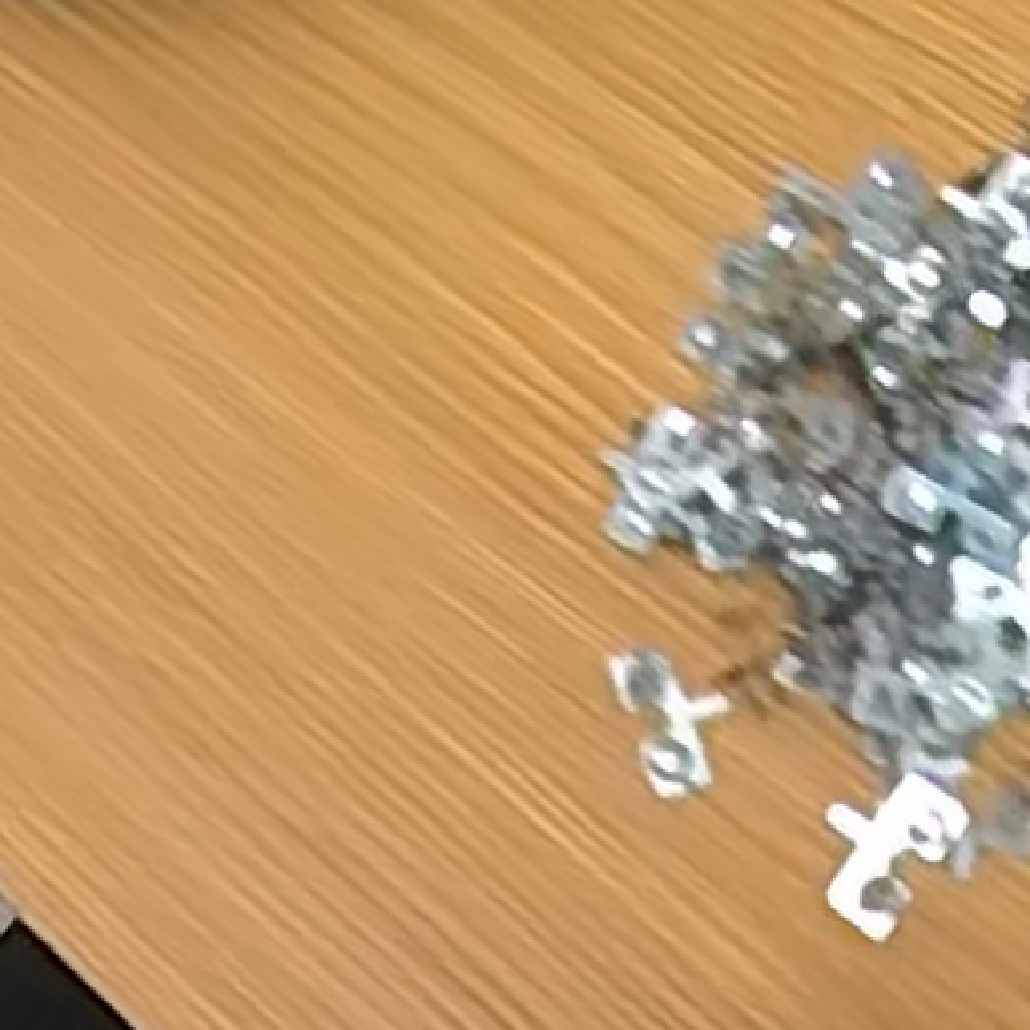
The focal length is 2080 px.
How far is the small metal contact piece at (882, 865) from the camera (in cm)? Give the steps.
Edges: (938, 779), (832, 913)
Physical size ≈ 2.3 cm
Apparent size = √((938 - 832)² + (913 - 779)²) = 171 px
Depth = focal length × physical size / apparent size = 2080 × 2.3 / 171 = 28.0 cm
